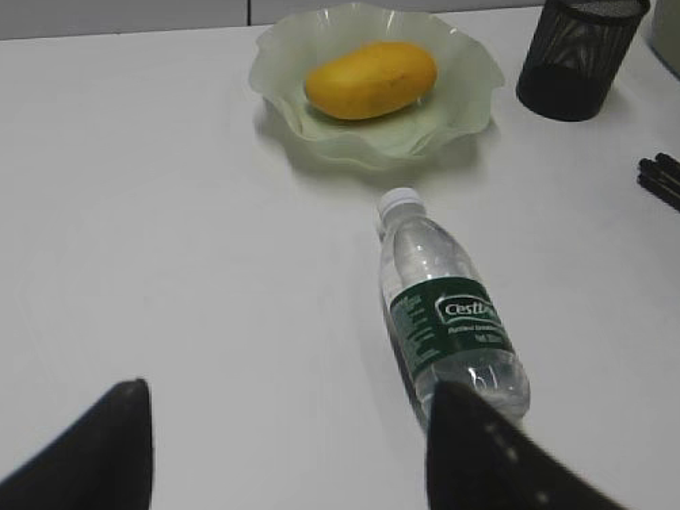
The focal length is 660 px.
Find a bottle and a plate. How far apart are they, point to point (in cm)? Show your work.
Bottle: at (450, 332), depth ≈ 36.8 cm
Plate: at (310, 38), depth ≈ 60.5 cm
Offset across the image ≈ 24.6 cm
Depth offset = 60.5 - 36.8 = 23.7 cm
Total distance = √(offset across the image² + depth offset²) = √(24.6² + 23.7²) = 34.2 cm
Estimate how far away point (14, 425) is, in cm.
37.5
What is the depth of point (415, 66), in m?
0.56
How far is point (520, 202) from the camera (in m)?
0.52
